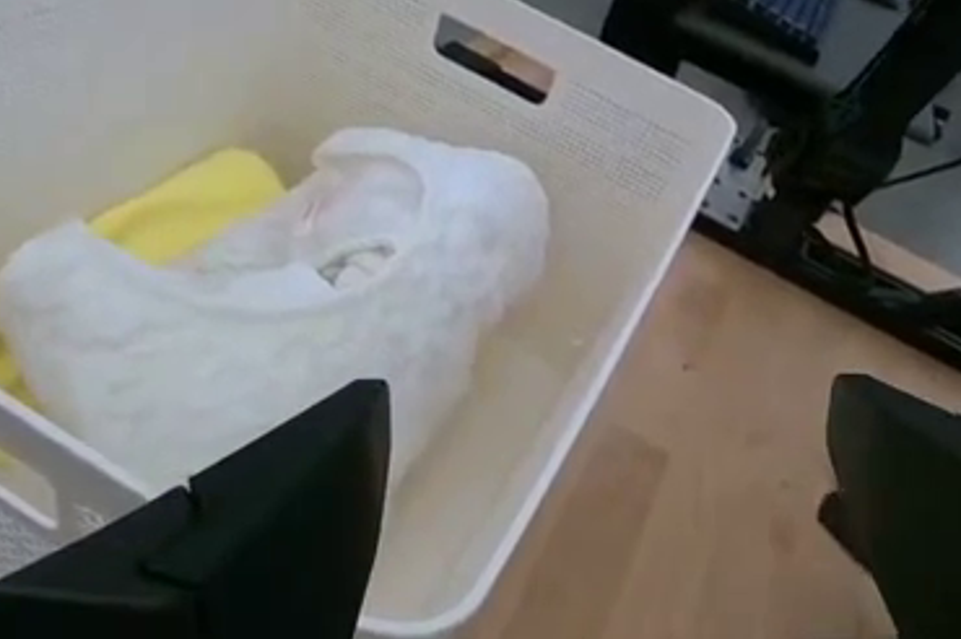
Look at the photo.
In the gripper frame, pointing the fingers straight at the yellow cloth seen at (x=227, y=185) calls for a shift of 19.2 centimeters left and 7.6 centimeters down.
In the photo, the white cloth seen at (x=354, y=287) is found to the left of the gripper.
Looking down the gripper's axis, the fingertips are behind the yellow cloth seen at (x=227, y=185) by 39.2 centimeters.
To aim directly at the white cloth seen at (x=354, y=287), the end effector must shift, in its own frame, down.
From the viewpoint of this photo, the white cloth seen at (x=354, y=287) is 37.7 centimeters away.
